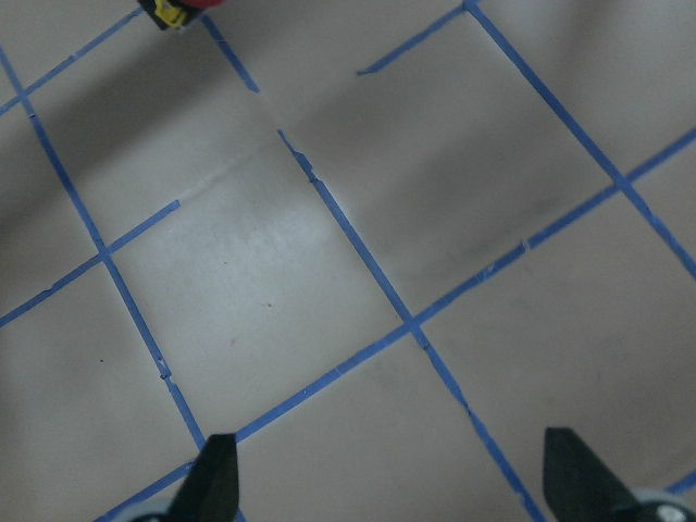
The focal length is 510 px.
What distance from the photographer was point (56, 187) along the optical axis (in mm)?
586

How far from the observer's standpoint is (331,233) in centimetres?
52.0

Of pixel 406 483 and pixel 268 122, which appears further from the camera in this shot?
pixel 268 122

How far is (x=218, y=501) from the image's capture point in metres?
0.12

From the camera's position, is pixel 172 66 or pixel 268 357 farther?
pixel 172 66

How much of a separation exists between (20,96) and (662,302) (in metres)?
0.75

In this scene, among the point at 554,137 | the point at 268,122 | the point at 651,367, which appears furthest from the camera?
the point at 268,122

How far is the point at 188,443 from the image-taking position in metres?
0.51

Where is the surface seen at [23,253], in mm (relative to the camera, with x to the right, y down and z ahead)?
(-375, -8, 578)

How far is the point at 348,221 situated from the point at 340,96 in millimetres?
139

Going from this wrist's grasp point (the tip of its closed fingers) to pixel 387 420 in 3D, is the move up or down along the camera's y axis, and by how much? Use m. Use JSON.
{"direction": "down", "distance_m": 0.093}

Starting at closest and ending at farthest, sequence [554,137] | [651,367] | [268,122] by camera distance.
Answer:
[651,367]
[554,137]
[268,122]

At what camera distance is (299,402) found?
0.49 metres

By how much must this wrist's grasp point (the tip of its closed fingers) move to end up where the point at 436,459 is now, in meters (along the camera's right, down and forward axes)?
(0.068, 0.125, 0.305)

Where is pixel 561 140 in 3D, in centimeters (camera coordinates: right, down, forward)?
(20.8, -11.8, 49.6)

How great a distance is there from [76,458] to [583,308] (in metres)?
0.53

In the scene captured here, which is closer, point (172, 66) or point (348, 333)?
point (348, 333)

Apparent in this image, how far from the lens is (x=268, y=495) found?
0.48 metres

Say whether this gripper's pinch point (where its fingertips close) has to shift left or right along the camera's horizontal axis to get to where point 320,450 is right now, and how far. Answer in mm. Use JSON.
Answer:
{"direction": "left", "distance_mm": 40}

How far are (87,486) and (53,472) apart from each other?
0.139 feet

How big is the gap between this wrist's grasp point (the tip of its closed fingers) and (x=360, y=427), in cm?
33.7

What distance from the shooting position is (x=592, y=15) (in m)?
0.51

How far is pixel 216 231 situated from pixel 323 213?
118mm

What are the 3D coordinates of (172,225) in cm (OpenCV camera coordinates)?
(-19.4, -3.9, 55.2)

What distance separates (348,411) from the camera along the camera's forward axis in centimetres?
48.6

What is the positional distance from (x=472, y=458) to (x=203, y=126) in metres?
0.44

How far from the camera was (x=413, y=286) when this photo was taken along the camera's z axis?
496 mm
